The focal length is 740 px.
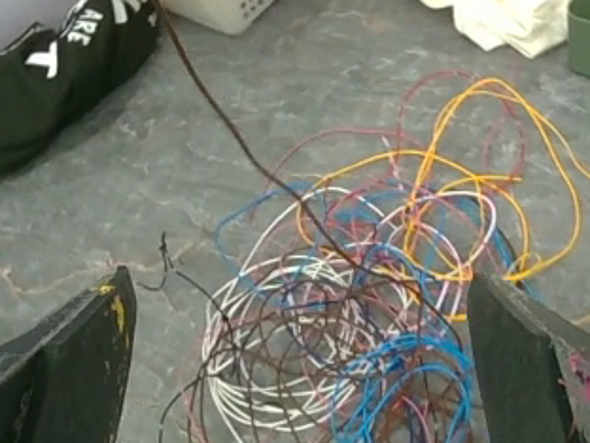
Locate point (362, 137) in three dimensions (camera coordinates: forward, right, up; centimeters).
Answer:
(59.7, 5.5, 6.8)

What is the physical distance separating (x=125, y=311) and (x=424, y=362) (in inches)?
13.97

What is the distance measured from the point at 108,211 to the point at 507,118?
0.34 metres

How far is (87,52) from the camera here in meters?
0.66

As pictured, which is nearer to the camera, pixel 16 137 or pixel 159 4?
pixel 16 137

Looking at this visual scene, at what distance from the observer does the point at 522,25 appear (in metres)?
0.58

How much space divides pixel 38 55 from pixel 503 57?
416mm

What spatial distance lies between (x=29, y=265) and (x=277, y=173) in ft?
0.72

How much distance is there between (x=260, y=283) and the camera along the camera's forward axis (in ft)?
1.78

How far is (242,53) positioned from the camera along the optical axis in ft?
2.28

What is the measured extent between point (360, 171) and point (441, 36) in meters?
0.16

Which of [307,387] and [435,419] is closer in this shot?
[435,419]

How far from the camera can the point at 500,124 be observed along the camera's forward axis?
1.858ft

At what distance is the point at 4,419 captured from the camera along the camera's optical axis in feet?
0.29

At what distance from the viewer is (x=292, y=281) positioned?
1.756 ft

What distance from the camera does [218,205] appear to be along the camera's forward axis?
0.60 metres

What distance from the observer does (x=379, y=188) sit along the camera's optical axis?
563mm

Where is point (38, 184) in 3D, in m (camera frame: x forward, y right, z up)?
(0.668, -0.230, 0.033)

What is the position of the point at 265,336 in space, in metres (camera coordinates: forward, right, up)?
(0.518, -0.020, -0.079)

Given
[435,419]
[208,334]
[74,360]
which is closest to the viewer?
[74,360]

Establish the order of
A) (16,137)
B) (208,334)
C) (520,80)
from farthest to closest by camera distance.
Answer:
(16,137)
(520,80)
(208,334)

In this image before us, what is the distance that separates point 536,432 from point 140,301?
1.583 ft

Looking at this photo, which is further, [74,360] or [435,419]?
[435,419]
